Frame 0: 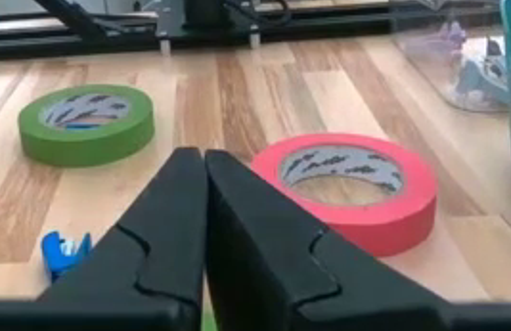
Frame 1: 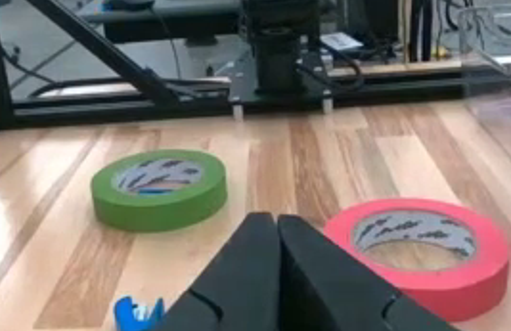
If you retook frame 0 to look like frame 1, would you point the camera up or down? up
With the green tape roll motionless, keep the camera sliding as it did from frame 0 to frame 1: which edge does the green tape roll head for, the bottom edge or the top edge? the bottom edge
